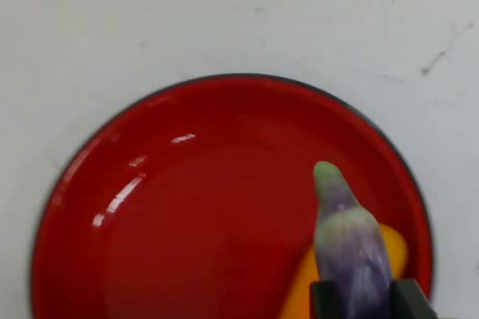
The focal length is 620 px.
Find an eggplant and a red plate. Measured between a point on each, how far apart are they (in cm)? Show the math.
Eggplant: at (352, 264), depth ~ 19.0 cm
Red plate: at (176, 255), depth ~ 38.0 cm
Difference across the image ~ 8.3 cm
Depth difference = 38.0 - 19.0 = 19.0 cm
Distance = sqrt(difference across the image**2 + depth difference**2) = sqrt(8.3**2 + 19.0**2) = 20.7 cm
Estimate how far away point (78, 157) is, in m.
0.37
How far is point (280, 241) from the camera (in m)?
0.38
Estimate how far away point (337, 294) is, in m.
0.18
